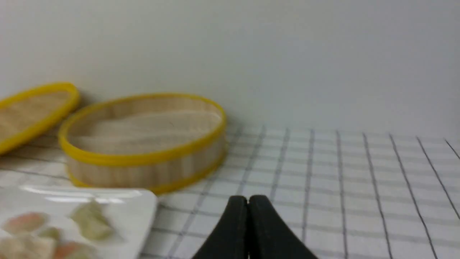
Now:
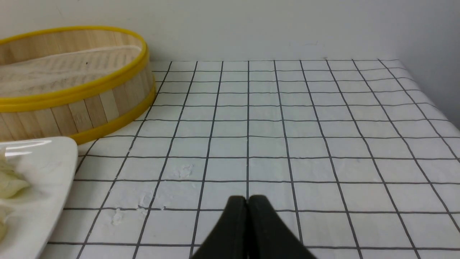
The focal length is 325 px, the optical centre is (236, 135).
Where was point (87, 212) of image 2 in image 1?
out of view
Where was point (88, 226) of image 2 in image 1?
out of view
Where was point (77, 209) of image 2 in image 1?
[149, 256]
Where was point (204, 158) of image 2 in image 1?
hidden
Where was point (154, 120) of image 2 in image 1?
[221, 179]
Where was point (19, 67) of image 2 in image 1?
[116, 123]
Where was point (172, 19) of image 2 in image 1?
[245, 89]
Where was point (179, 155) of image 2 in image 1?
hidden
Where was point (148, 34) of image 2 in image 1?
[223, 100]
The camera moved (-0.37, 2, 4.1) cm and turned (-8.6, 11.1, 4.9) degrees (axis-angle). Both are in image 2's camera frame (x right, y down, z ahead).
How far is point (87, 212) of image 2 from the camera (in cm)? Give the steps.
In image 1: out of view, so can't triangulate
Depth ≈ 30.7 cm
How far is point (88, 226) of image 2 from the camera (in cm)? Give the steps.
In image 1: out of view, so can't triangulate
Depth ≈ 29.3 cm
